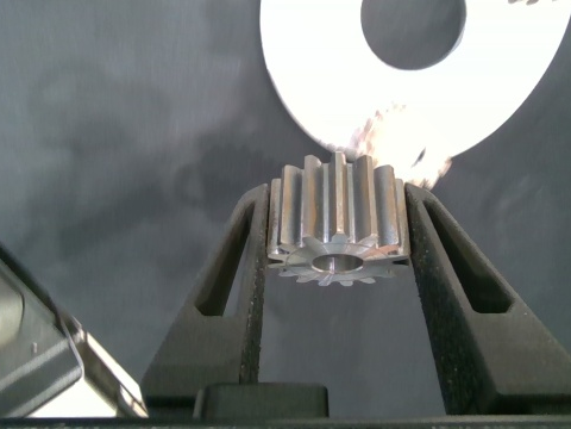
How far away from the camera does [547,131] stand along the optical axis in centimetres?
19.6

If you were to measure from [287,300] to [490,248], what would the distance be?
130mm

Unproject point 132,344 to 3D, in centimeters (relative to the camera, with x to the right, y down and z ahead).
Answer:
(-10.7, 9.2, 27.5)

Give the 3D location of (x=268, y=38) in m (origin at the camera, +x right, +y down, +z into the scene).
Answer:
(-0.008, -0.083, 0.182)

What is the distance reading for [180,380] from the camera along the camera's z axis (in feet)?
0.214

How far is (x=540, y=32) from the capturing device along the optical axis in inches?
6.82

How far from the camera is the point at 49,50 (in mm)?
192

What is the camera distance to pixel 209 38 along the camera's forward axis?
0.611 feet

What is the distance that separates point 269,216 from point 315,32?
0.110 meters

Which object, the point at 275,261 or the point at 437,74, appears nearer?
the point at 275,261

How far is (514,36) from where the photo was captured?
0.573 ft

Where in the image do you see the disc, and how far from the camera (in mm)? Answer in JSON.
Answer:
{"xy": [318, 72], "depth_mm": 185}

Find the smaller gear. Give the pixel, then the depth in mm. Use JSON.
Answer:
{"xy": [337, 232], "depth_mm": 98}

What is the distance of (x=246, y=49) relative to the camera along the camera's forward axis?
0.187m

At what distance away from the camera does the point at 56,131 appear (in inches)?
8.27

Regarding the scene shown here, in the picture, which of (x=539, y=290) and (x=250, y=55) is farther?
(x=539, y=290)

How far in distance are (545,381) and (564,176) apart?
7.48 inches

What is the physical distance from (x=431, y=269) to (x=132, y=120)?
0.174 metres

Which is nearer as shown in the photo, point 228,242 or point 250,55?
point 228,242
